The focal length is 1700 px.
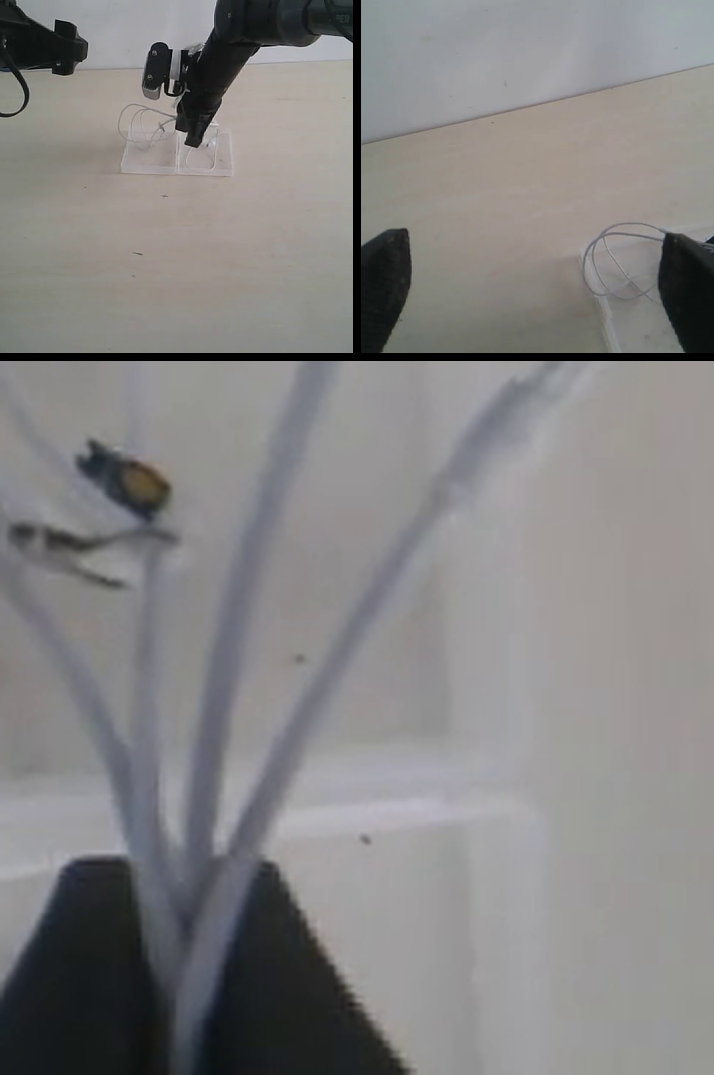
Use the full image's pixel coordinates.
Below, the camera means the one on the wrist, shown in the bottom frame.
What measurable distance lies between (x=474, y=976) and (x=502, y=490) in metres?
0.053

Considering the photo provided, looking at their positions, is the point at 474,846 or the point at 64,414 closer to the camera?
the point at 64,414

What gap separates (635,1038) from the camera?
20.0cm

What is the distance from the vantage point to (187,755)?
6.90 inches

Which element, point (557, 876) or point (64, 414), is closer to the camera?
point (64, 414)

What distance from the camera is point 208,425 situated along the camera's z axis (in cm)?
17.5

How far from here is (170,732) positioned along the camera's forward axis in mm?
176

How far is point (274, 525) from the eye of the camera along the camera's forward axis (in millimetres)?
178

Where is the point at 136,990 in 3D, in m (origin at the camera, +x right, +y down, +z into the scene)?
(-0.013, 0.015, 0.098)

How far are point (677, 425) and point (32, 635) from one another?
0.250ft

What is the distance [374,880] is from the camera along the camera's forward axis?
0.186 m

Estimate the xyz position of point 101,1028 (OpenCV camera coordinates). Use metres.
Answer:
(-0.014, 0.017, 0.093)

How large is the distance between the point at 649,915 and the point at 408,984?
0.096ft

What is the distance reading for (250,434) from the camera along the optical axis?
0.176 metres

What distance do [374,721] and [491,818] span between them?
17 millimetres

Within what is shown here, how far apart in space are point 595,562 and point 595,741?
2.0 cm

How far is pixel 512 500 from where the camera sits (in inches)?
7.38

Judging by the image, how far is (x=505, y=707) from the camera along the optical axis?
189mm

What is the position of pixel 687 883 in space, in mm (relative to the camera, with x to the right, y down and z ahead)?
(36, 18, 200)
